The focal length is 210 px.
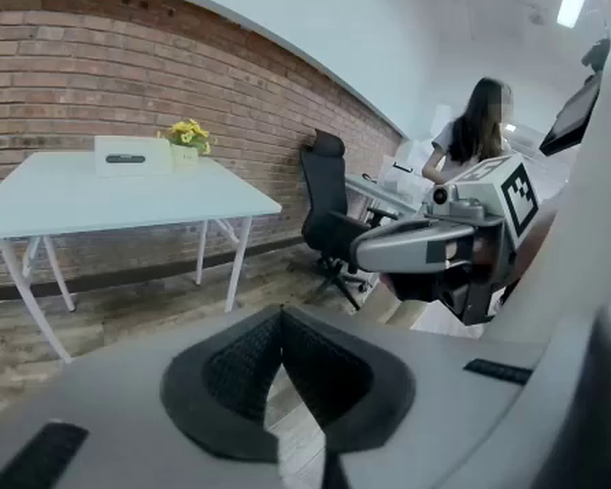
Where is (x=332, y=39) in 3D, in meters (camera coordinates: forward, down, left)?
(0.852, -1.186, -0.194)

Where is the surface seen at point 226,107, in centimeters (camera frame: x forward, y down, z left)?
(82.5, -66.7, 38.3)

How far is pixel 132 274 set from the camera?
0.924 metres

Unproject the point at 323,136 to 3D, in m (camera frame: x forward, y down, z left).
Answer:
(1.252, -0.714, -0.135)

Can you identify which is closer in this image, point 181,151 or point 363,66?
point 181,151

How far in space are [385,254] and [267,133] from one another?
1170 millimetres

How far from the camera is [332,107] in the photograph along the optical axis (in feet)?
4.404

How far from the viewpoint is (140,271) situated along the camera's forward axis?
957 millimetres

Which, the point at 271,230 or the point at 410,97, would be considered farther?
the point at 410,97

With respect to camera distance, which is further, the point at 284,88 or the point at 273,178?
the point at 273,178

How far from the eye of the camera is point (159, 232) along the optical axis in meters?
0.938

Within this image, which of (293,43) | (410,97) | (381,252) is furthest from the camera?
(410,97)

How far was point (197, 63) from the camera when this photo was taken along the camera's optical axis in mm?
605

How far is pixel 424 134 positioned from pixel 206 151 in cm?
333.4

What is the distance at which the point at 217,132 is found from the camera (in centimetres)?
86.6

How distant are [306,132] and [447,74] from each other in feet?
9.126

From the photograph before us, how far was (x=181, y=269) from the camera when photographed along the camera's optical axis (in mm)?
1152

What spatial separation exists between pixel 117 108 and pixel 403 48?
2.352 metres

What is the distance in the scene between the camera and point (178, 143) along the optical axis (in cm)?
64.7

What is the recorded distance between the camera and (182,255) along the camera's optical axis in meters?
1.124

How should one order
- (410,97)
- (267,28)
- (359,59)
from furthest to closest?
(410,97)
(359,59)
(267,28)

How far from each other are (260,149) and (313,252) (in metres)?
1.128

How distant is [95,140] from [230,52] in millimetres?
731
